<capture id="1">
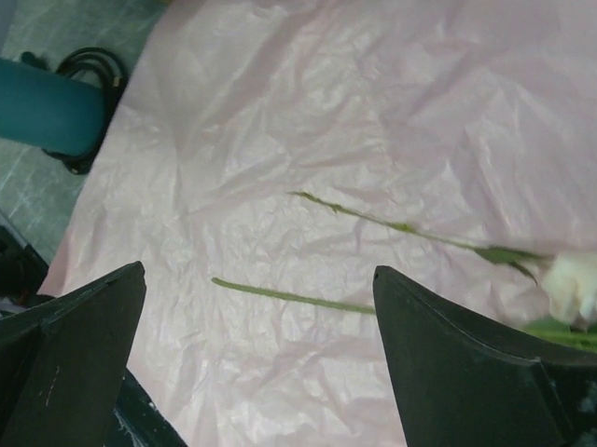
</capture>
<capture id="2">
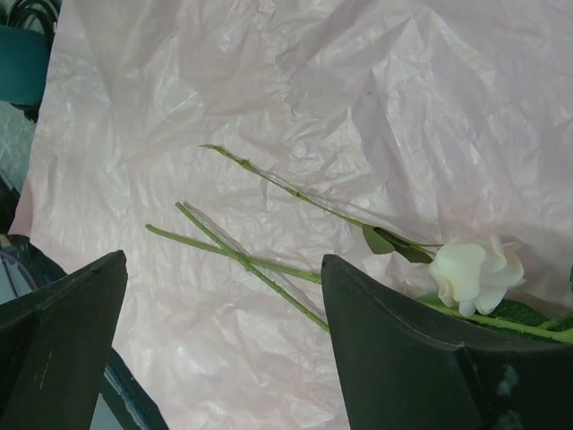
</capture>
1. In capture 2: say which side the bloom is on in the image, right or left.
right
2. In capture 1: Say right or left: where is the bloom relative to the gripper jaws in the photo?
right
